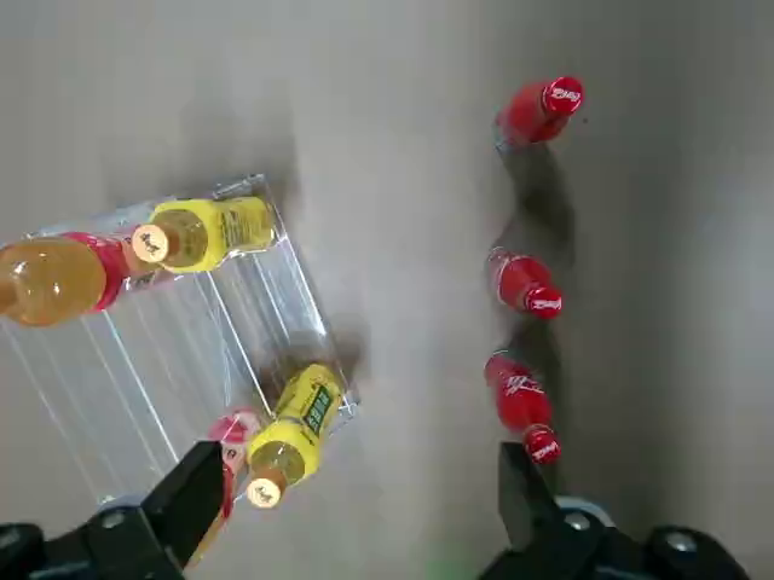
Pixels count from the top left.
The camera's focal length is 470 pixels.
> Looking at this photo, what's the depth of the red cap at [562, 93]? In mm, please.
That's 340 mm.
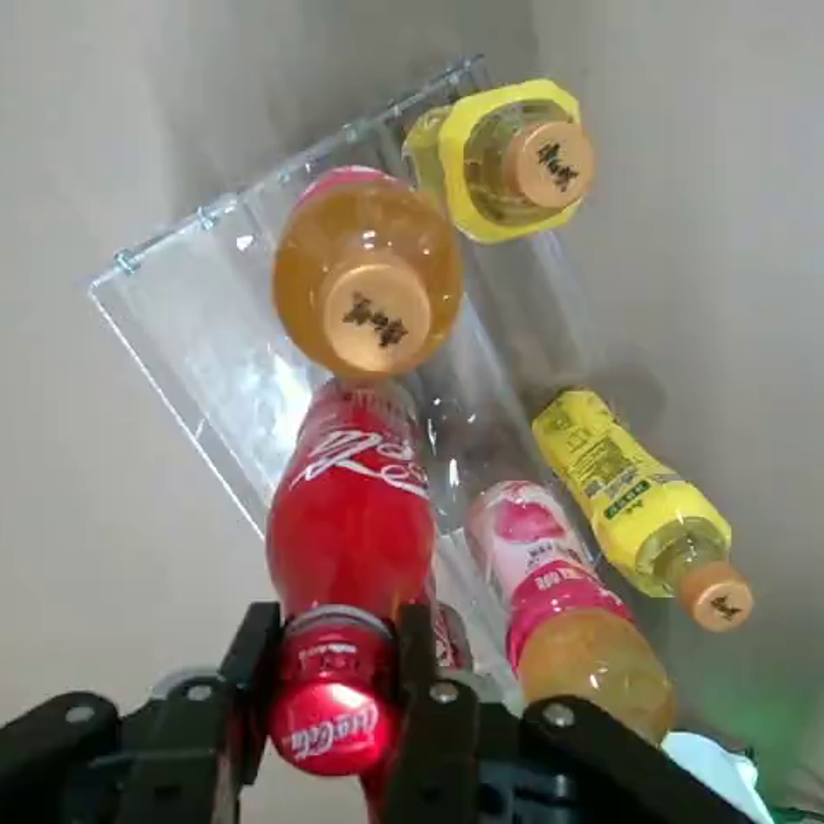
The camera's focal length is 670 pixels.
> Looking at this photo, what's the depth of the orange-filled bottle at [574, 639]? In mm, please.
That's 307 mm.
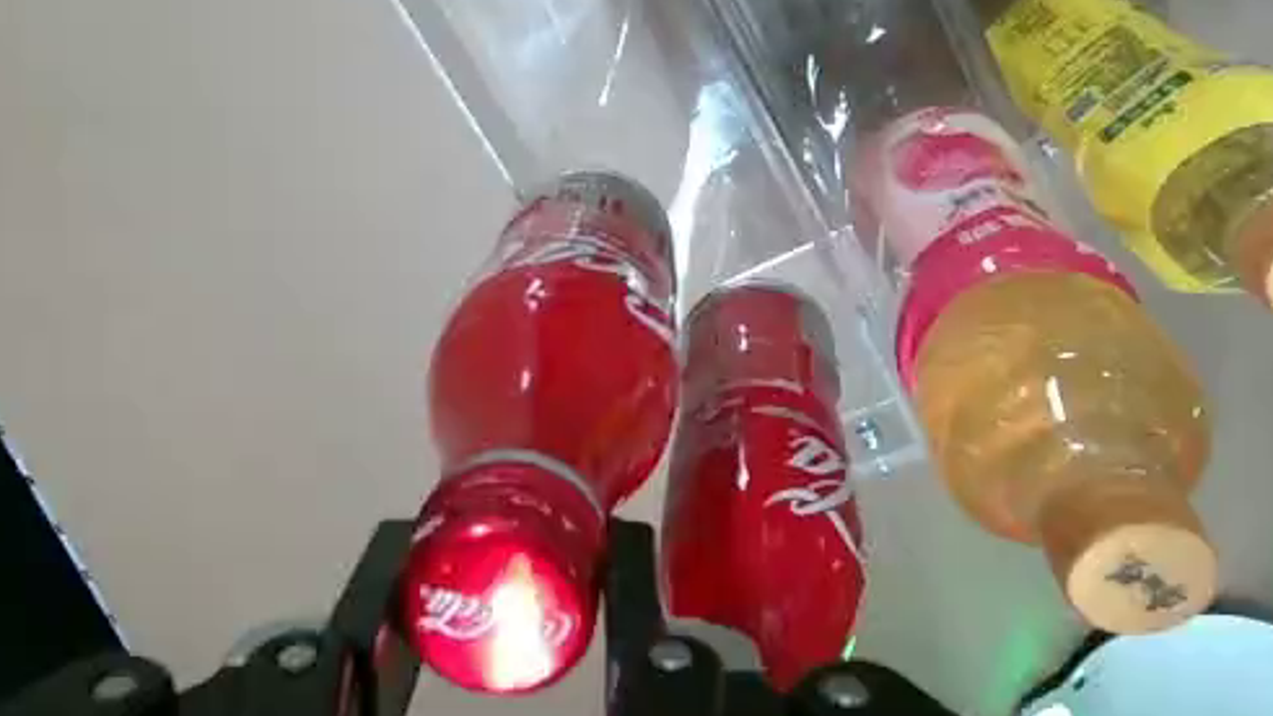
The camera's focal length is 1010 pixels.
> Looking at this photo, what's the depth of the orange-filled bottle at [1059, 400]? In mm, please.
That's 233 mm.
